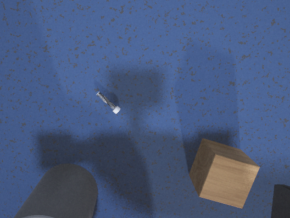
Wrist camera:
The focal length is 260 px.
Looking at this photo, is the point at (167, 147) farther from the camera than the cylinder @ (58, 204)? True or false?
true
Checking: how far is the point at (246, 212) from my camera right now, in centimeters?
about 25.9 cm
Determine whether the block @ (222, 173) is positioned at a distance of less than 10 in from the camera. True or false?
true
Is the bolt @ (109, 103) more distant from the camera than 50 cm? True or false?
false
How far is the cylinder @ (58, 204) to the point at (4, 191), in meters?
about 0.097 m
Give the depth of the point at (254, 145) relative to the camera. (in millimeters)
about 244 mm
